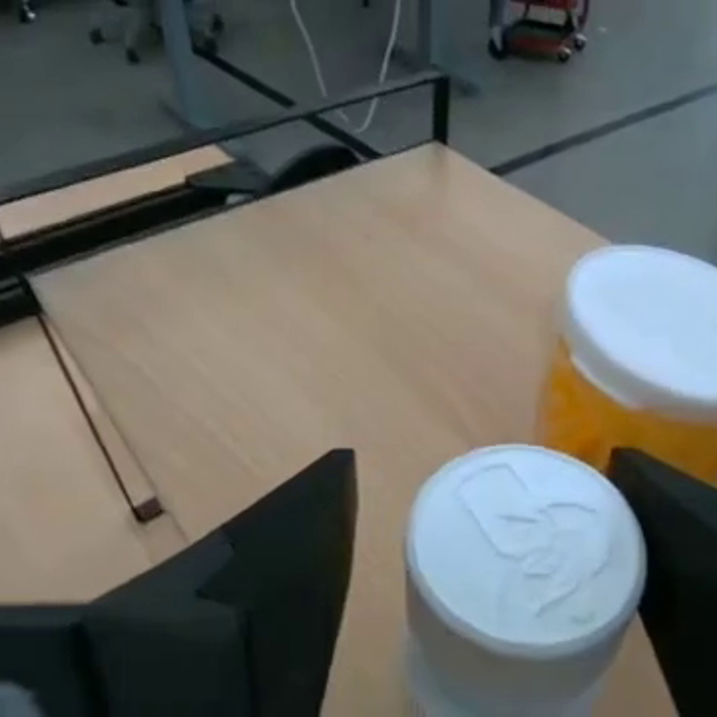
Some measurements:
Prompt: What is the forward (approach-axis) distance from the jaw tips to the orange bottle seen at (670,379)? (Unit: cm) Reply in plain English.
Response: 1.1 cm from the fingertips.

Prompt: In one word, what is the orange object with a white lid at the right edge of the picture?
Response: Bottle

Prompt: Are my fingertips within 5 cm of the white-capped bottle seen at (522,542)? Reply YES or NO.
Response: YES

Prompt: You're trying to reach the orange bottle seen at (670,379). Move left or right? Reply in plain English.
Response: I'd say right.

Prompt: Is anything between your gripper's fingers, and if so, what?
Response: A white-lidded container

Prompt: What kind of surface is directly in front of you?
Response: It is a light brown, wood-look tabletop.

